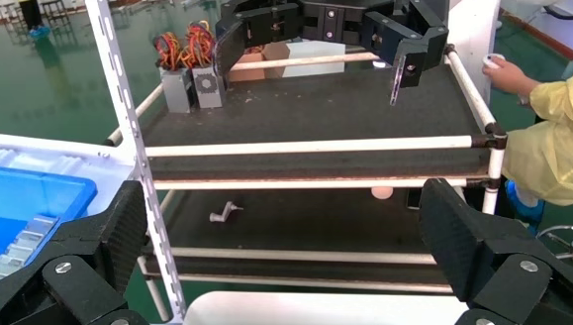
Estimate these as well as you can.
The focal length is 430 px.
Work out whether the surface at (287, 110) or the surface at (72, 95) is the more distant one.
The surface at (72, 95)

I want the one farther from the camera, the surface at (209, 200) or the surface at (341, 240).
The surface at (209, 200)

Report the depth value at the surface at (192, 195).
Approx. 1.70m

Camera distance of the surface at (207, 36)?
Approx. 1.53m

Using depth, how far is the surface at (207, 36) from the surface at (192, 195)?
Approx. 0.62m

